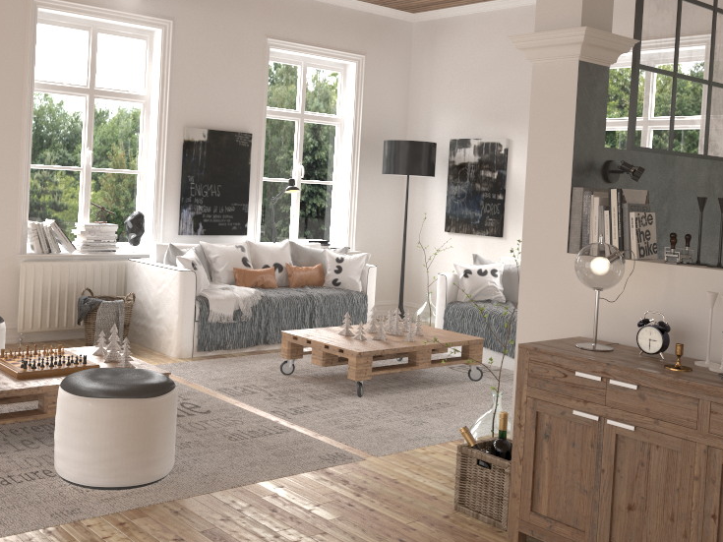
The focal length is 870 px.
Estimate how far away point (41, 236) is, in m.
6.599
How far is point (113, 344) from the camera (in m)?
4.636
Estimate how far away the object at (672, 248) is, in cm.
337.5
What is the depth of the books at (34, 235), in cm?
663.6
